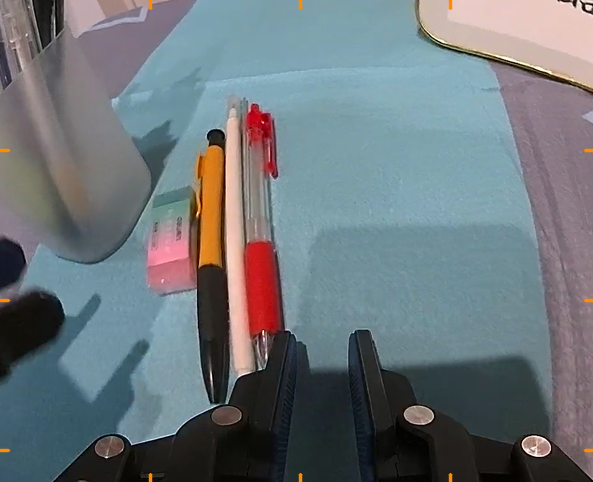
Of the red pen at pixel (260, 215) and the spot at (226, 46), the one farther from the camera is the spot at (226, 46).
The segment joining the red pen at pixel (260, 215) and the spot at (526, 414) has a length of 0.129 meters.
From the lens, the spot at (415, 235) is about 0.147 meters away.
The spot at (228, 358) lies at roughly 0.134 meters from the camera.
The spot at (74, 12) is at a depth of 0.534 meters.
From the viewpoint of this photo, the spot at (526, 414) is 0.103 meters away.
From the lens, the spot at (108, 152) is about 0.157 meters away.
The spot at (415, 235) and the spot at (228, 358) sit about 0.085 meters from each other.
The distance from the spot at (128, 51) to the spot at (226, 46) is 0.114 meters.
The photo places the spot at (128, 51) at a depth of 0.299 meters.
